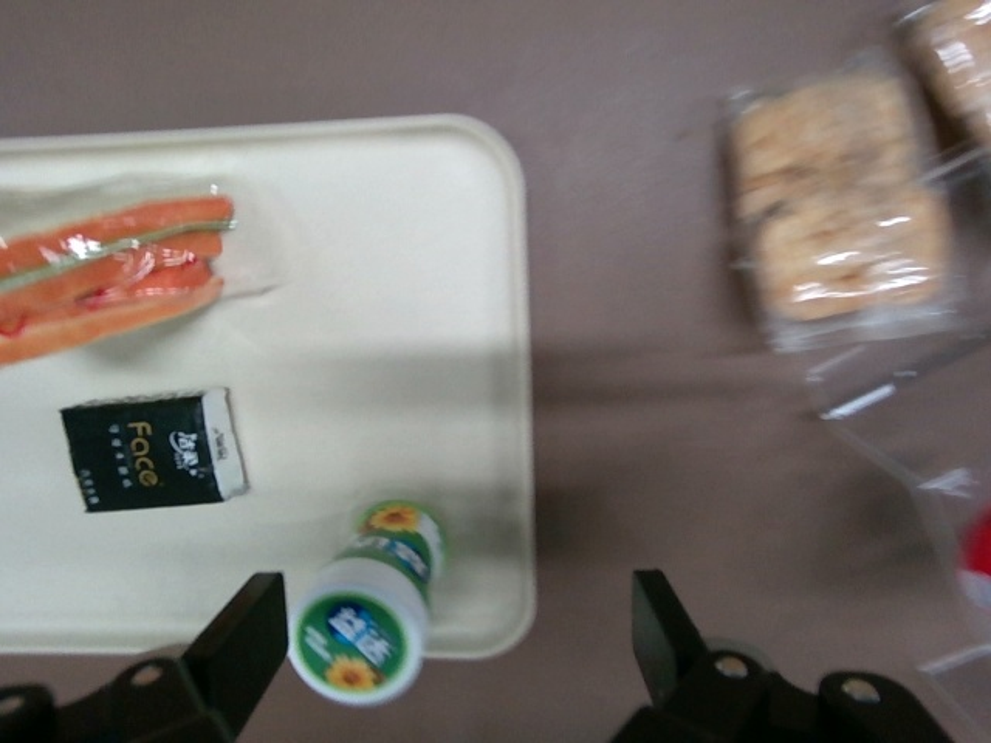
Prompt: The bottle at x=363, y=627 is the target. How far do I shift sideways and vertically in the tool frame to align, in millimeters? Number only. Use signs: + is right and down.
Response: [-44, 54]

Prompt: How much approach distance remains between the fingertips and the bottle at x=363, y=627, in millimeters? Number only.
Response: 66

